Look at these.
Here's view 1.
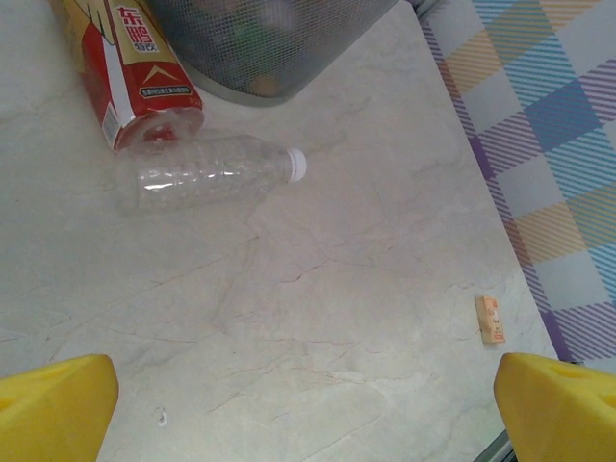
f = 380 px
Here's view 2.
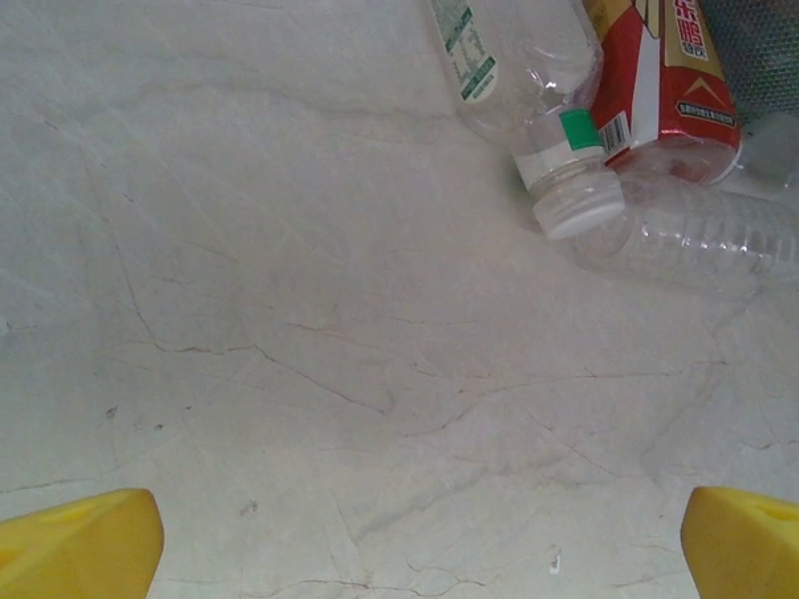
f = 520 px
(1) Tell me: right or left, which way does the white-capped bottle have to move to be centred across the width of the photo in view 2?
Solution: left
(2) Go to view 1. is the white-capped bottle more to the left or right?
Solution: left
